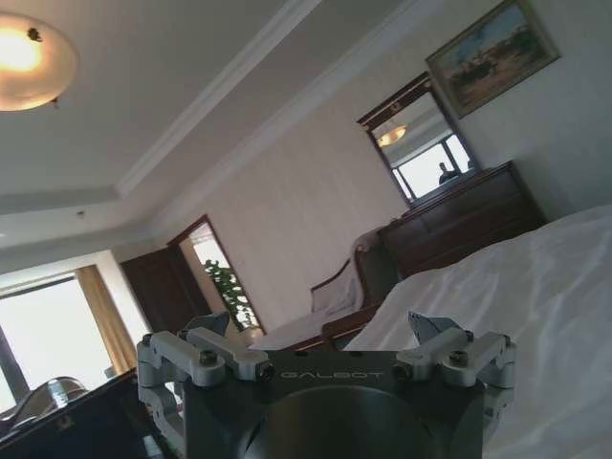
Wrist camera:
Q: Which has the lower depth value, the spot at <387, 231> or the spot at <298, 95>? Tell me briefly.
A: Should be the spot at <387, 231>.
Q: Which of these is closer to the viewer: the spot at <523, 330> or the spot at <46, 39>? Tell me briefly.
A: The spot at <523, 330> is closer.
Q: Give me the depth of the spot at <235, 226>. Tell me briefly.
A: About 4.59 m.
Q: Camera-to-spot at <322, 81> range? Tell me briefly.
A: Its depth is about 3.65 m.
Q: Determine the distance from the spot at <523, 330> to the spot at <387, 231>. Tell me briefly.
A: It's about 2.56 m.
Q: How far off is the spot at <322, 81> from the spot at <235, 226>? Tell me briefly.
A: Roughly 1.96 m.
